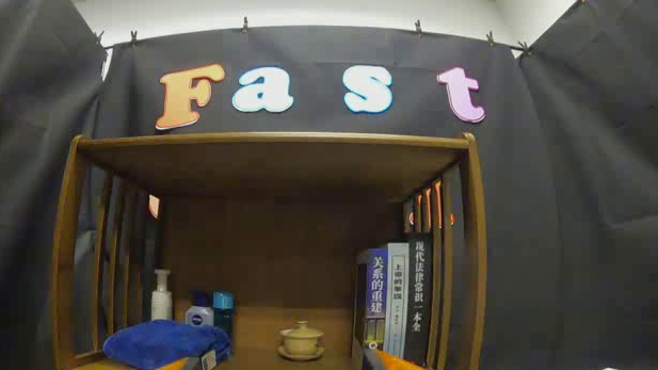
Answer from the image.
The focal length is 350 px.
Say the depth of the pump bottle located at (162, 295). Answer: Its depth is about 0.649 m.
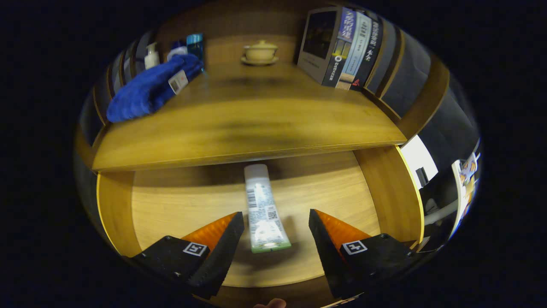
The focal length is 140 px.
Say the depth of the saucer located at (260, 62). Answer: Its depth is about 0.247 m.
